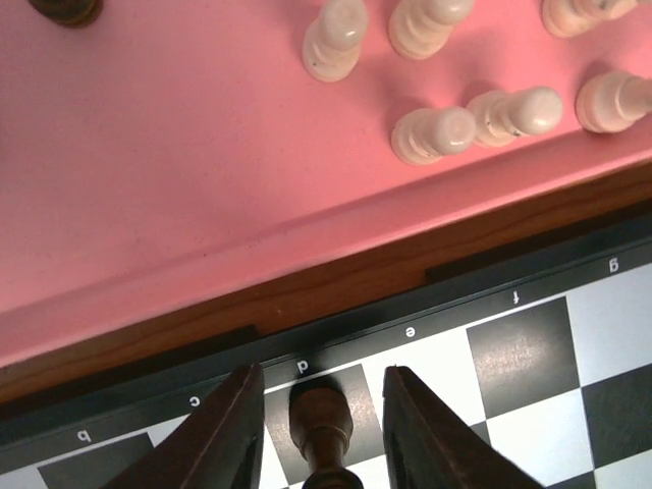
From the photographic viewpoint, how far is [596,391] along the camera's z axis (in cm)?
12.4

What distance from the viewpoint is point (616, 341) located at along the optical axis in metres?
0.12

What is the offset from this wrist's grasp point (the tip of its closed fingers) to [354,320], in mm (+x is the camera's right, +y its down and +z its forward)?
(8, -14, 16)

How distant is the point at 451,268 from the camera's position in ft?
0.40

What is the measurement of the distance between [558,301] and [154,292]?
11.6 cm

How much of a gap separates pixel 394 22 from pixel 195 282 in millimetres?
88

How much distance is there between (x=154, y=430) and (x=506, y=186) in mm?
120

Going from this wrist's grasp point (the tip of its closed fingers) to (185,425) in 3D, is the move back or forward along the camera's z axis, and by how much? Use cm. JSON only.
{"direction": "back", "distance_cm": 3.1}

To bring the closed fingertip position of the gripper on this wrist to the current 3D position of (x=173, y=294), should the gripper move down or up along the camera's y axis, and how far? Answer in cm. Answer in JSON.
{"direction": "up", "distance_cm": 2.1}

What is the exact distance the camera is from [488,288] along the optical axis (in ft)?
0.37

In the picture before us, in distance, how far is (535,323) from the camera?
117mm

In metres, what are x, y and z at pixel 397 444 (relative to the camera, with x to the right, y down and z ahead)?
(0.016, 0.042, 0.084)

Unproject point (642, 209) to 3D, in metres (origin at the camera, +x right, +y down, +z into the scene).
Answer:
(0.099, -0.011, 0.121)

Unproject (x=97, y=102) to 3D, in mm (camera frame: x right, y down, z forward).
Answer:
(-60, -39, 106)

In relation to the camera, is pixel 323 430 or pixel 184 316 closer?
pixel 323 430

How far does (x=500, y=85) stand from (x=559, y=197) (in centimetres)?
4.2

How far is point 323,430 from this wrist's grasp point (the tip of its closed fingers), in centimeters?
1.4

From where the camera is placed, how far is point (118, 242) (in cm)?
11.3

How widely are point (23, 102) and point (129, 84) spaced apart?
0.03 meters

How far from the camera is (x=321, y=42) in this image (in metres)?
0.09

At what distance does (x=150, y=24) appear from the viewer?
10.3 centimetres

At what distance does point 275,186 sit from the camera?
11.5 centimetres

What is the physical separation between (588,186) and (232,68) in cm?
11.6
